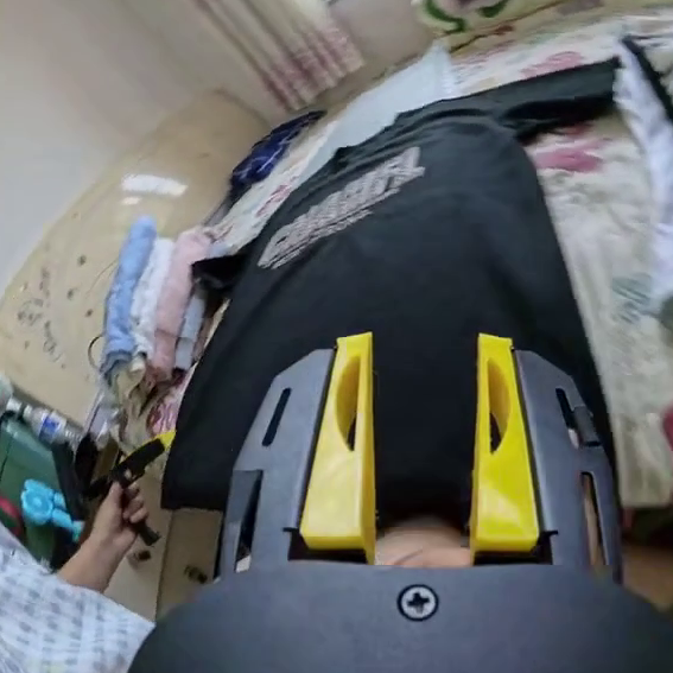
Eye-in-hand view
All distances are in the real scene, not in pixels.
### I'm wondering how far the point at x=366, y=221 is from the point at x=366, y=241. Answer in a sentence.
The real-world distance between the point at x=366, y=241 and the point at x=366, y=221 is approximately 53 millimeters.

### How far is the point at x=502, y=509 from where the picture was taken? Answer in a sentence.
The camera is separated from the point at x=502, y=509 by 56 millimeters.

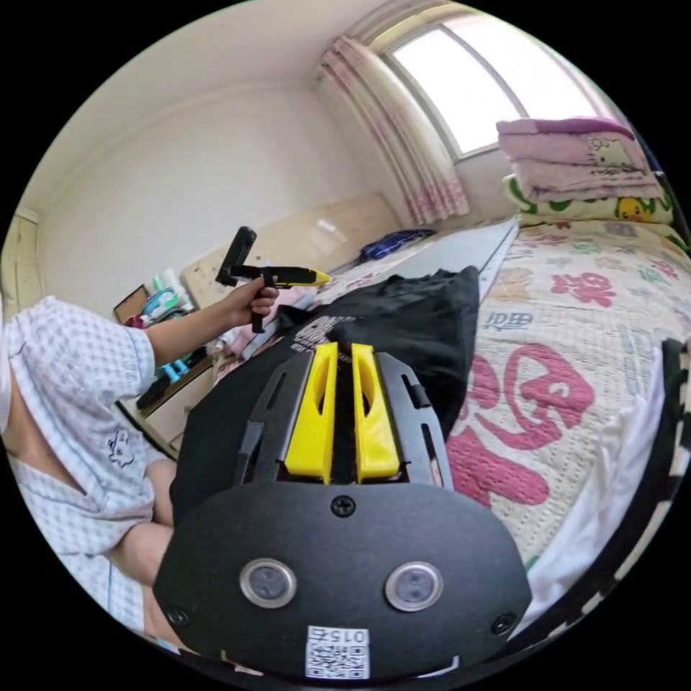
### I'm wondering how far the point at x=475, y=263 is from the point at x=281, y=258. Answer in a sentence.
The real-world distance between the point at x=281, y=258 and the point at x=475, y=263 is approximately 1483 millimeters.

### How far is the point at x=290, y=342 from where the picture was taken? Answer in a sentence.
The camera is separated from the point at x=290, y=342 by 576 millimeters.

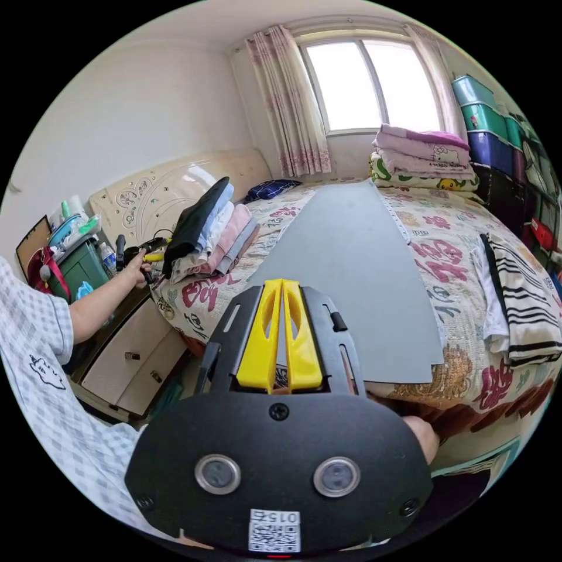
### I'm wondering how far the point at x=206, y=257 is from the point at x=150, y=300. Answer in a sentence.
The real-world distance between the point at x=150, y=300 and the point at x=206, y=257 is approximately 414 millimeters.

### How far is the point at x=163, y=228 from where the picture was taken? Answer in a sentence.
The camera is separated from the point at x=163, y=228 by 1041 millimeters.

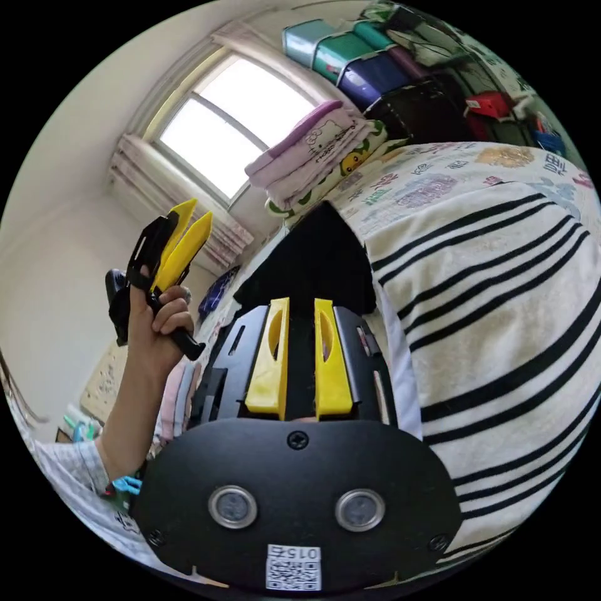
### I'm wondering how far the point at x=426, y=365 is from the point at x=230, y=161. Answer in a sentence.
The real-world distance between the point at x=230, y=161 and the point at x=426, y=365 is approximately 2529 millimeters.

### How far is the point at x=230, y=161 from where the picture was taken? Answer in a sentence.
The camera is separated from the point at x=230, y=161 by 1620 millimeters.

